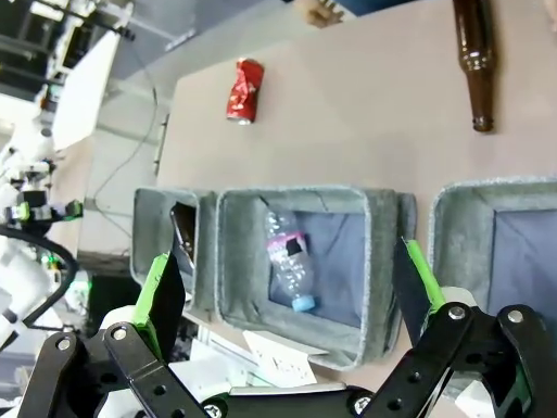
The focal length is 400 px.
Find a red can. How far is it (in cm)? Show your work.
Location: (242, 105)
Edges: (239, 122), (251, 58)
Size in pixels = √((251 - 239)² + (122 - 58)²) = 65 px
Actual size ≈ 13.5 cm
Depth = focal length · actual size / size in pixels = 400 · 13.5 / 65 = 83.1 cm
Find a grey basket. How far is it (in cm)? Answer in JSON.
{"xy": [153, 227], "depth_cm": 88.9}
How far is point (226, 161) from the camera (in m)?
0.829
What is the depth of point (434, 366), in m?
0.078
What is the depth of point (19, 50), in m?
3.927
